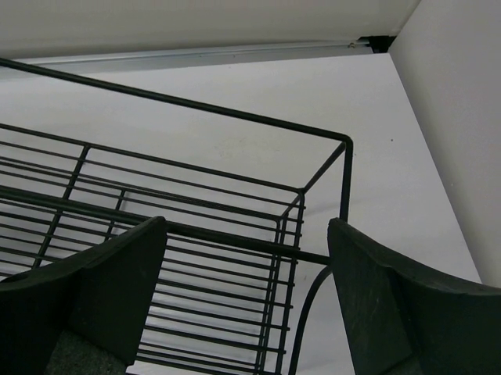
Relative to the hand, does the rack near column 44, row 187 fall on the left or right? Left
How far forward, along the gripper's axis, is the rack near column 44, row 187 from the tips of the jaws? 17.2 cm
